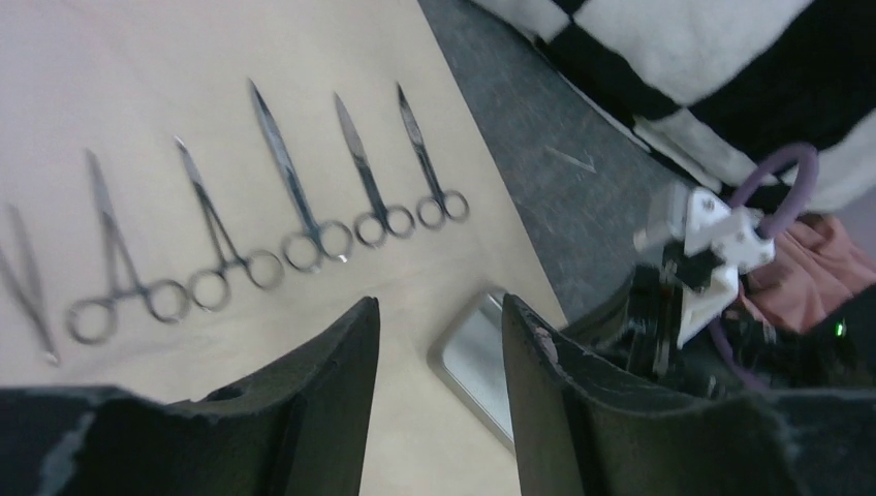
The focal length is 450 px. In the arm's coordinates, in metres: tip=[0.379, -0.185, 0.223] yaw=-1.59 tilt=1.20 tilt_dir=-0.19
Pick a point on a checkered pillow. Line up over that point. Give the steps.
Checkered pillow: pixel (722, 78)
Going straight down, the gripper lands at: (325, 347)
Gap right in the picture ≈ 0.317 m
Gap up in the picture ≈ 0.239 m
Picture right, in the arm's axes = (cos(yaw), sin(yaw)) = (cos(-1.59), sin(-1.59)) = (-0.019, -1.000)
Picture up, in the arm's axes = (-sin(yaw), cos(yaw)) = (1.000, -0.019)
Move = gap right * picture right + gap up * picture up = 0.317 * (-0.019, -1.000) + 0.239 * (1.000, -0.019) = (0.233, -0.322) m
Goal = tip + move = (0.379, -0.185) + (0.233, -0.322) = (0.612, -0.507) m
Length of the move = sqrt(0.233^2 + (-0.322)^2) = 0.397 m
Lined up before the move (within 0.02 m)? 0.397 >= 0.02, so no
